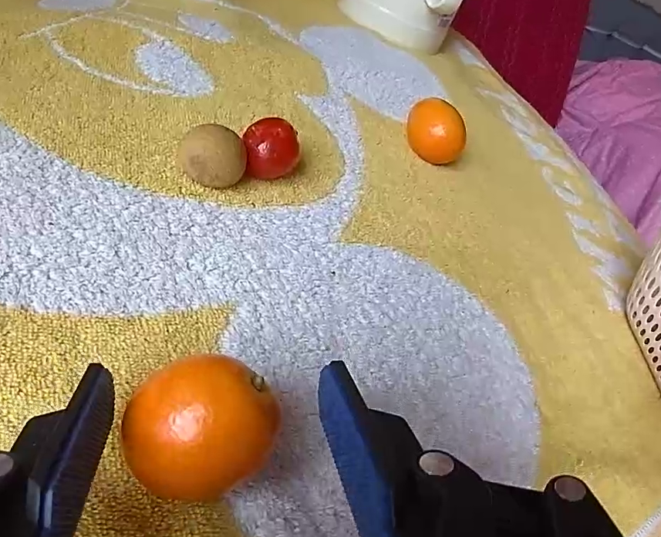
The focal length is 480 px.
From where this photo was taken, how far away is the spot at pixel (274, 171), in m? about 0.209 m
What depth would a depth sensor at the camera report for the spot at pixel (507, 397), in m? about 0.195 m
Tell me the distance between the camera and the spot at pixel (471, 28). Measure in m. about 1.012 m
what is distance of the spot at pixel (213, 73) to the camera
Measure in m. about 0.261 m
What's the depth to the spot at pixel (233, 156), in m? about 0.191 m
Of the spot at pixel (8, 245) and the spot at pixel (156, 37), is the latter farther from the camera? Yes or no? yes
Estimate the distance that separates the spot at pixel (274, 171) and the spot at pixel (156, 37). Measure in m. about 0.139 m
